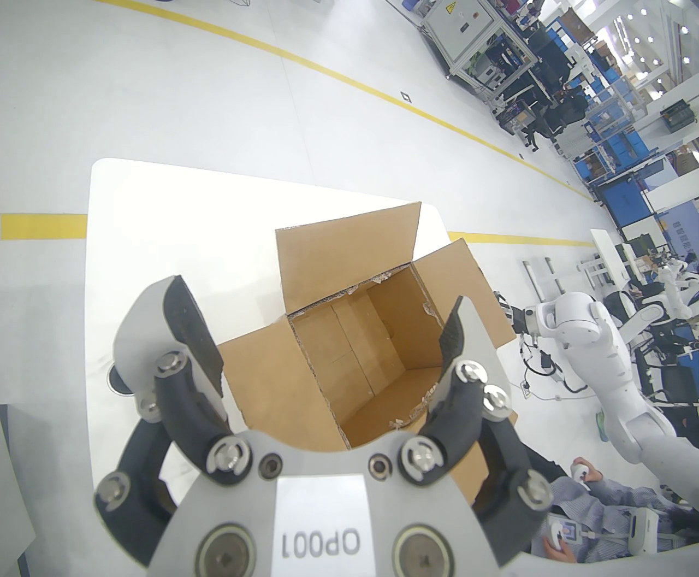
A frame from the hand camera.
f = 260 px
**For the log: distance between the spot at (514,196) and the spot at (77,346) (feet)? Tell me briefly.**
The distance separating the spot at (514,196) and the spot at (77,346) is roughly 15.1 ft.

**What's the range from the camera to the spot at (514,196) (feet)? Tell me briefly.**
The distance between the lens and the spot at (514,196) is 11.7 ft.

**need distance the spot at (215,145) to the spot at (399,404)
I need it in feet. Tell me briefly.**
The spot at (399,404) lies at a distance from the spot at (215,145) of about 4.9 ft.

